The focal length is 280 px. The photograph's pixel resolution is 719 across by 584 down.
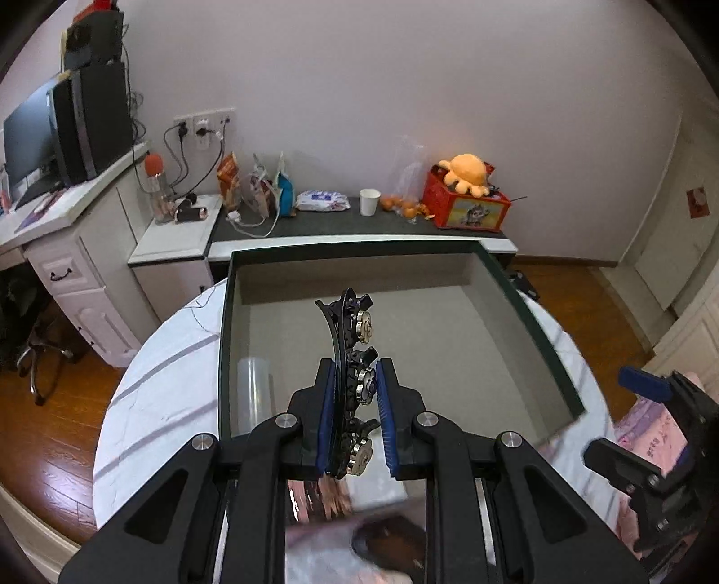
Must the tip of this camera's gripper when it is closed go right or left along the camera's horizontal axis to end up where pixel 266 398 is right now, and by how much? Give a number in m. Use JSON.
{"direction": "left", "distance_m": 0.065}

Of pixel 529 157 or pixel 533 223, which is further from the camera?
pixel 533 223

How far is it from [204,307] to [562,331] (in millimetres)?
445

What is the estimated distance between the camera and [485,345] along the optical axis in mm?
270

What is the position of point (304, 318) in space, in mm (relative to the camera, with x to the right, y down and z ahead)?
(-47, 23, 269)

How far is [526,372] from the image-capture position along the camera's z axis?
233 mm

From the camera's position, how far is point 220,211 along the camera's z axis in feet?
3.06

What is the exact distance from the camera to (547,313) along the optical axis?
31.3 cm

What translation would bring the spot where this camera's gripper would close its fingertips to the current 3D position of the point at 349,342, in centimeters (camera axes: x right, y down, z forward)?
(-0.1, -1.3, -0.2)

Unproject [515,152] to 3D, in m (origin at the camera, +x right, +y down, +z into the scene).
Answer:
(0.774, -0.681, 1.018)

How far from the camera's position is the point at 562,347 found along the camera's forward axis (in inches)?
10.83

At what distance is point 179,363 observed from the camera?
0.22 metres

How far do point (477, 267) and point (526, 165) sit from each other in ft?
4.01

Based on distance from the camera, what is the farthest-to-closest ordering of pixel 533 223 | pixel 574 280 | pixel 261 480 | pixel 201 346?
pixel 574 280
pixel 533 223
pixel 201 346
pixel 261 480

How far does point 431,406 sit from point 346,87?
990 mm

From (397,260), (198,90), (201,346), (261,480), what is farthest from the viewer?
(198,90)

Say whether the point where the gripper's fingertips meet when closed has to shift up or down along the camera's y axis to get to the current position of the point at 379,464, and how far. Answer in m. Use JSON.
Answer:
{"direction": "down", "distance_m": 0.081}

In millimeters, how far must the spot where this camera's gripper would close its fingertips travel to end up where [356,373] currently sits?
13

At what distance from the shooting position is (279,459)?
0.06 m

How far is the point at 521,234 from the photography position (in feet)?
4.65

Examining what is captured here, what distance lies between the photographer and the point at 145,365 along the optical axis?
0.681 ft

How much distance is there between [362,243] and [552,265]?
6.767ft

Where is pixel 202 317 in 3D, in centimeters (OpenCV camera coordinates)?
(-15.5, 2.3, 25.6)

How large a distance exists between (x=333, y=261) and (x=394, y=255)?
67mm

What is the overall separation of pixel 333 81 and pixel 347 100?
91 millimetres

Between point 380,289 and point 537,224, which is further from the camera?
point 537,224

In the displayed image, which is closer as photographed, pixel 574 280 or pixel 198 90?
pixel 198 90
